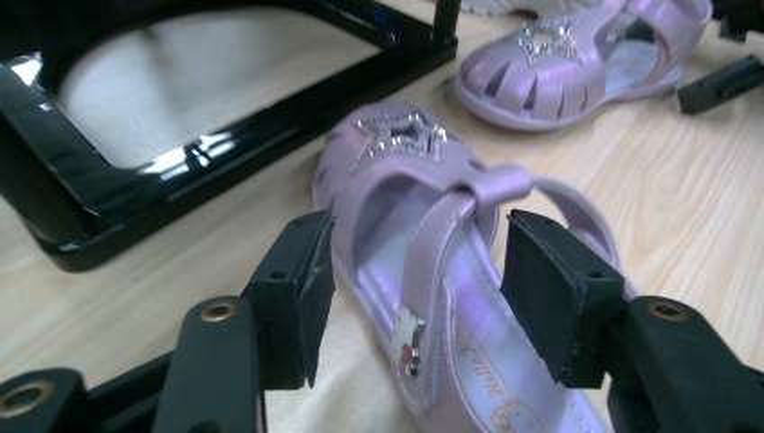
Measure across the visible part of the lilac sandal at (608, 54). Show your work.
True size ≈ 15.4 cm
Opposite edges: (461, 100), (704, 26)
Apparent size = √((704 - 461)² + (100 - 26)²) = 254 px
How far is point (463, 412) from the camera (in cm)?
10.2
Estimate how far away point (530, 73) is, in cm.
20.3
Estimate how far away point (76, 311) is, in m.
0.146
